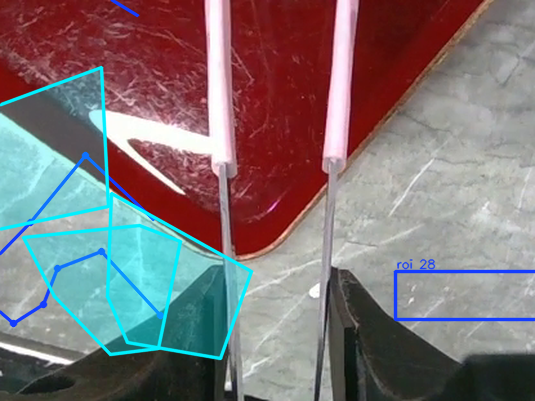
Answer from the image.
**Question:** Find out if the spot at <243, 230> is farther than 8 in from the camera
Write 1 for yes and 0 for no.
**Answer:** 1

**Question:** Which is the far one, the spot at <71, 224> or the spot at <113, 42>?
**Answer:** The spot at <71, 224>

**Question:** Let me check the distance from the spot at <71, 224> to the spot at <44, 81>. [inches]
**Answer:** 2.6 in

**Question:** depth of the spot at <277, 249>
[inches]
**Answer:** 10.2 in

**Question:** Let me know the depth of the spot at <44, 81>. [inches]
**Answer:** 9.3 in

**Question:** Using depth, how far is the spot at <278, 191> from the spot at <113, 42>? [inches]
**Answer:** 3.6 in

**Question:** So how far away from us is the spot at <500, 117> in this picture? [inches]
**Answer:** 8.9 in

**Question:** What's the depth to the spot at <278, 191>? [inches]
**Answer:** 9.6 in

